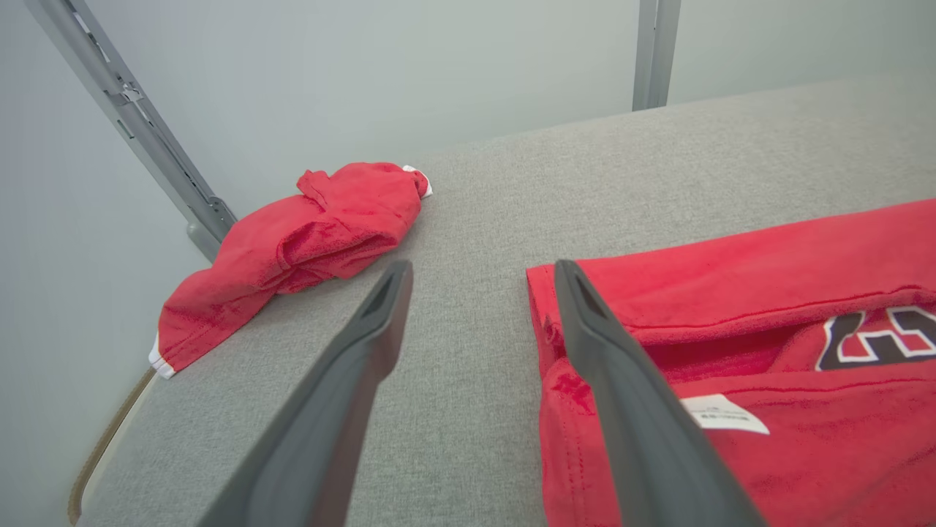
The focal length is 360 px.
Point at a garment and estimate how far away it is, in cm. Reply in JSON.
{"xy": [310, 240], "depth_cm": 25.2}
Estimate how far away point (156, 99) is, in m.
0.70
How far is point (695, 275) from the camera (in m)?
0.21
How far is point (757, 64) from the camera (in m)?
0.69
